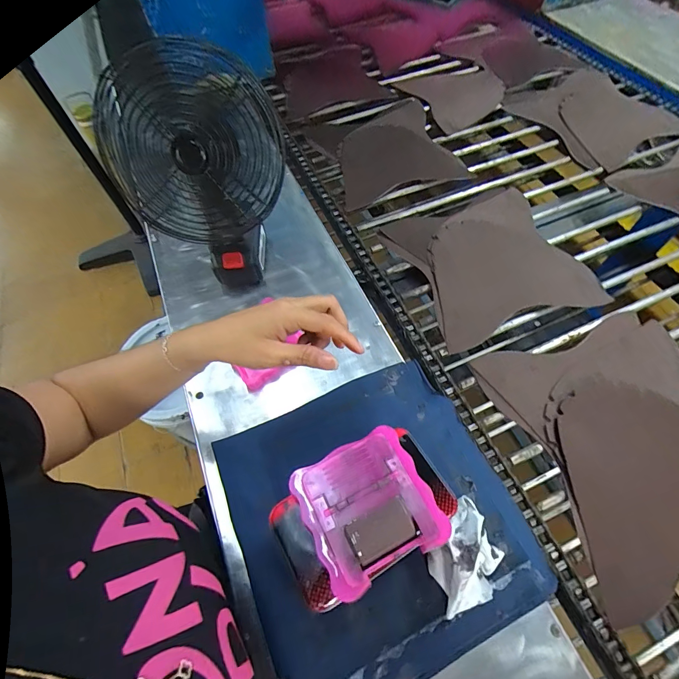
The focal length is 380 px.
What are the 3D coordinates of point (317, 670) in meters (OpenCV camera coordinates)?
(-0.021, 0.310, 0.353)

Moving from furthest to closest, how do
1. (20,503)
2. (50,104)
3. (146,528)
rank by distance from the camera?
(50,104) → (146,528) → (20,503)

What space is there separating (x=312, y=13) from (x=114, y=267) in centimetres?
122.5

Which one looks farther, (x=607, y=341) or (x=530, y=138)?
(x=530, y=138)

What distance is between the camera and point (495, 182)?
2.450 ft

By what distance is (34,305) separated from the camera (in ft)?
5.309

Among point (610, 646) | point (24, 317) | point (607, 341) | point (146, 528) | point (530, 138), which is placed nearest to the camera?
point (146, 528)

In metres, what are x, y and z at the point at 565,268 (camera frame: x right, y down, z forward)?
(0.377, -0.118, 0.627)

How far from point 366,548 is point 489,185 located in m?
0.702

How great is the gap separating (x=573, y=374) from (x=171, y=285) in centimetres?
62.6

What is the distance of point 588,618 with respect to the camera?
0.395 metres

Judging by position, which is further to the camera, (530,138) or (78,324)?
(78,324)

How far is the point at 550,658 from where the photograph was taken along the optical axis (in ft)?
1.203

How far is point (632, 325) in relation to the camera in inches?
21.97

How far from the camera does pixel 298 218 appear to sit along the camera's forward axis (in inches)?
27.20

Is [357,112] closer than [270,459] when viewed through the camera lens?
No

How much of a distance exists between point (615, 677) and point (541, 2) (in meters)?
1.451

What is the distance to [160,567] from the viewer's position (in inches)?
10.01

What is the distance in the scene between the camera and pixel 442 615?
1.240 ft

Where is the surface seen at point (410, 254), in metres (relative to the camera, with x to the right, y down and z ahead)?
(0.120, -0.144, 0.639)

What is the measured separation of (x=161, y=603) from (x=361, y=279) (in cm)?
52.8

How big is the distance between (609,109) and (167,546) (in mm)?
1130

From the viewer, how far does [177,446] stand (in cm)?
123.5
